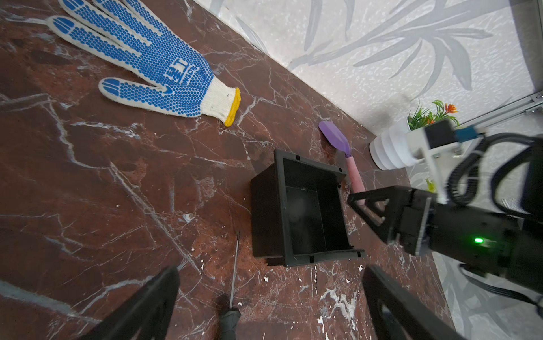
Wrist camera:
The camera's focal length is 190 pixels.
Q: What distance separates the screwdriver at pixel column 229, row 318 from the camera? Give it in centimeters.
A: 19.1
Q: Where's the glove at pixel column 121, row 33 relative to you, gripper frame, all three ways? Give it in centimeters. Use signs: + is right and up and forward.
A: [-18.2, +12.2, +22.2]
Q: Is the gripper more to the left than the screwdriver at pixel column 229, row 318 is? Write 1 for yes and 0 for no.
A: 0
Q: Teleop question: on the wrist feed, do I drive up or down to aim at the screwdriver at pixel column 229, row 318?
A: down
